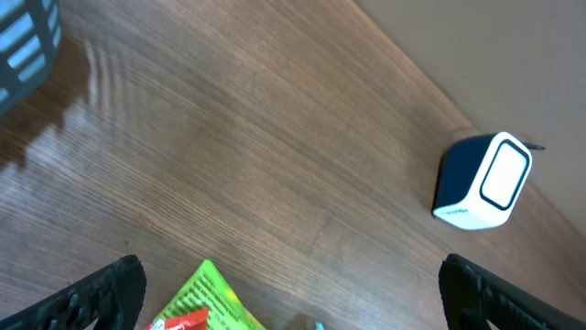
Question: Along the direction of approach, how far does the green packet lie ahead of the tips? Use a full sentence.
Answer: The remaining forward travel before the fingers are even with the green packet is 9.5 cm.

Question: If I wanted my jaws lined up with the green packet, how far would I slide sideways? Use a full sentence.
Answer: The arm's lateral step to align the jaws with the green packet is 6.8 cm to the left.

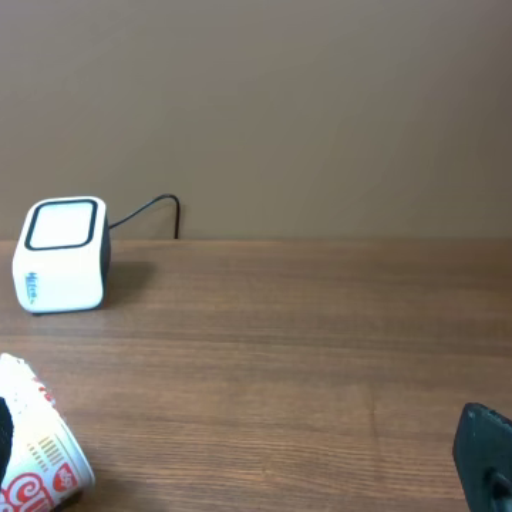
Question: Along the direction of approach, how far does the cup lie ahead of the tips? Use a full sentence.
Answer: The remaining forward travel before the fingers are even with the cup is 9.9 cm.

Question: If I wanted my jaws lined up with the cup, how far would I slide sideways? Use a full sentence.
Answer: The arm's lateral step to align the jaws with the cup is 9.7 cm to the left.

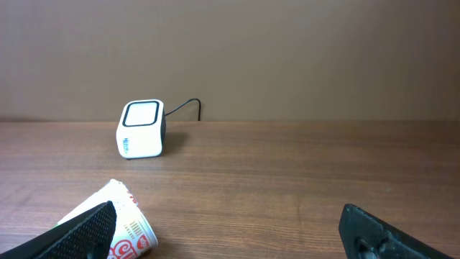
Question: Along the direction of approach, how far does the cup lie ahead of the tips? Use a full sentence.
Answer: The remaining forward travel before the fingers are even with the cup is 9.9 cm.

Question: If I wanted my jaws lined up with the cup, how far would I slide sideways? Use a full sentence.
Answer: The arm's lateral step to align the jaws with the cup is 9.7 cm to the left.

